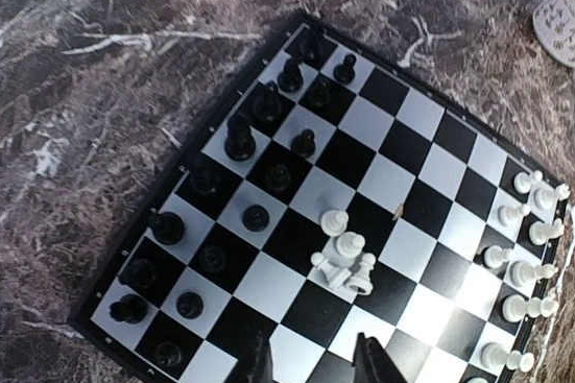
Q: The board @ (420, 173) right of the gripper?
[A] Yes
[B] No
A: A
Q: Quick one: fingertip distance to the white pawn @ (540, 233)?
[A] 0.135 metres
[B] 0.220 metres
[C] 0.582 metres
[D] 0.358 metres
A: B
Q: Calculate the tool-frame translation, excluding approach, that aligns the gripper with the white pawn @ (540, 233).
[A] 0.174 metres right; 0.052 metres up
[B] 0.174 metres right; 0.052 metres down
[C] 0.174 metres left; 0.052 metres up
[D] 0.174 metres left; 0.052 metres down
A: B
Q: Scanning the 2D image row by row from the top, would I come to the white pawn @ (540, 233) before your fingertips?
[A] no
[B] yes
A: B
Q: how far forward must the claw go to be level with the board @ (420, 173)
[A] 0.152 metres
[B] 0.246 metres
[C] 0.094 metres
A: A
